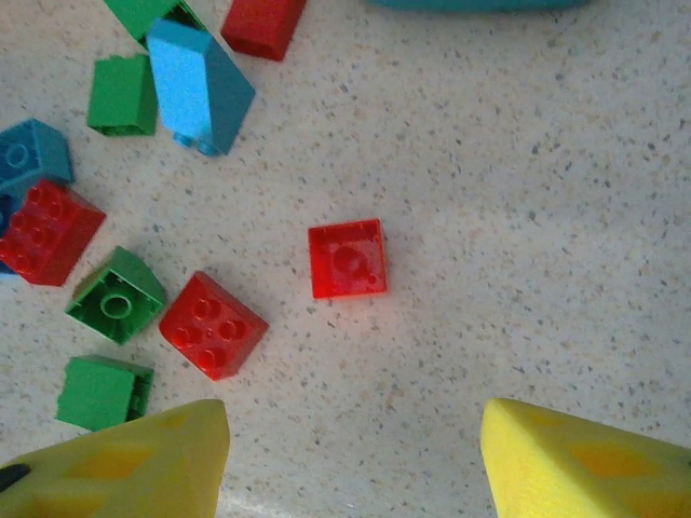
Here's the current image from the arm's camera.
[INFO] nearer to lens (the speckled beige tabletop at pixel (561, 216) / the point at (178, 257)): The speckled beige tabletop at pixel (561, 216)
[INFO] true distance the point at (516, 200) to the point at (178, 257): 17 centimetres
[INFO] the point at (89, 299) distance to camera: 20 centimetres
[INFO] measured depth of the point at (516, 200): 19 centimetres
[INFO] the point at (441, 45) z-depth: 21 centimetres
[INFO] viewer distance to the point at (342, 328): 20 centimetres
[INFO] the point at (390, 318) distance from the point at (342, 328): 2 centimetres
